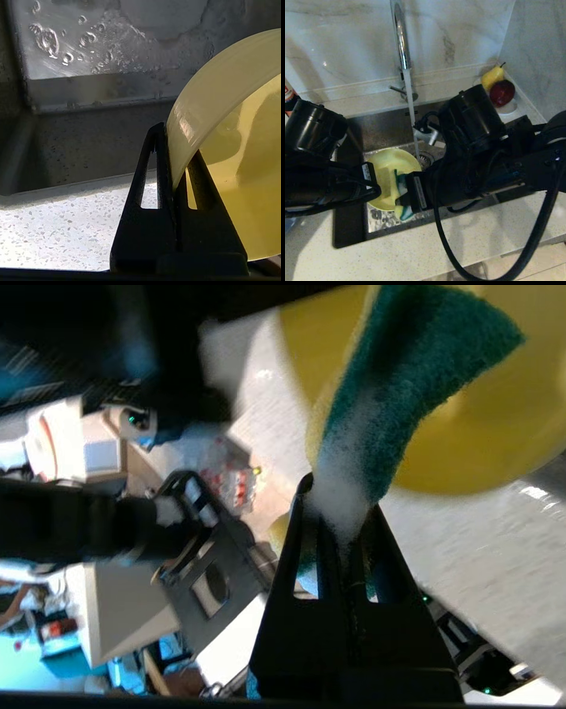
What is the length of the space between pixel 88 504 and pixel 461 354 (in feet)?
1.33

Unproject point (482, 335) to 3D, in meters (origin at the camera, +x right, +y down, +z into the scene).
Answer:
(0.046, -0.037, 0.087)

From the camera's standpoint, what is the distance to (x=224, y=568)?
19.27 inches

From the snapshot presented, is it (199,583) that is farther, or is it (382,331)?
(199,583)

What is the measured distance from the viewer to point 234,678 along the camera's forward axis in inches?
18.00

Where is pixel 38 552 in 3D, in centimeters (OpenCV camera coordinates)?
(-22.8, 5.2, 37.1)

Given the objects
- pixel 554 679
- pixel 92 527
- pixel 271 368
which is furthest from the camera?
pixel 92 527

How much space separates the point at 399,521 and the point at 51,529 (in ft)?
1.06

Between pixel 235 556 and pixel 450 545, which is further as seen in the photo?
pixel 235 556

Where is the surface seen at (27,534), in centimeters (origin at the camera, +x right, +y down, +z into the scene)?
(-23.4, 3.5, 36.3)

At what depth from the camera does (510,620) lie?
22.0cm

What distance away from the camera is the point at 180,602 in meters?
0.53

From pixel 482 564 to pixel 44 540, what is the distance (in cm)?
37.4

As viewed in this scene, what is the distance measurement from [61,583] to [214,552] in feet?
3.91

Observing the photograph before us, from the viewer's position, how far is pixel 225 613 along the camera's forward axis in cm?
47.8

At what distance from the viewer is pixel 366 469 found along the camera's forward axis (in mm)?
97

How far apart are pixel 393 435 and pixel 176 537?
0.43m

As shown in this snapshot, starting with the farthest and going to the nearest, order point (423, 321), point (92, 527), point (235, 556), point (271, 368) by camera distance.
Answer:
point (235, 556) → point (92, 527) → point (271, 368) → point (423, 321)

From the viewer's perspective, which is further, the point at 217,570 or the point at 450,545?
the point at 217,570

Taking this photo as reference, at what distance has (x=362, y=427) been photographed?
9.6 centimetres

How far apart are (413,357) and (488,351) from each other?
0.02 meters

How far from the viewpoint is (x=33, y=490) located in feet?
1.22

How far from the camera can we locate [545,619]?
0.20 meters
